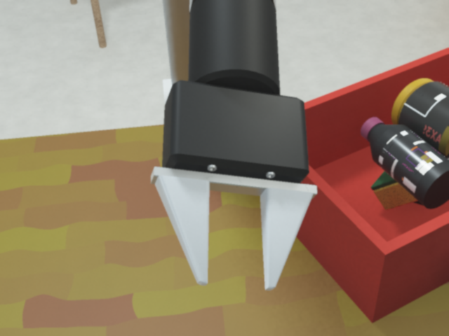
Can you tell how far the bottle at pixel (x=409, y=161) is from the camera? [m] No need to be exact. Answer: 0.77 meters.
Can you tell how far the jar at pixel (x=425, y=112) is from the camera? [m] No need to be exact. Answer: 0.81 meters.
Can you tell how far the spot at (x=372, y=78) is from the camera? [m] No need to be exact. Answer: 0.91 meters.
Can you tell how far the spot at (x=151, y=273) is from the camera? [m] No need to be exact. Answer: 0.83 meters.
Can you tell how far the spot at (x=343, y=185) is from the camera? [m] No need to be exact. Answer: 0.93 meters.
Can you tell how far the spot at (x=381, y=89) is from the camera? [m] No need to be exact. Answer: 0.92 meters.
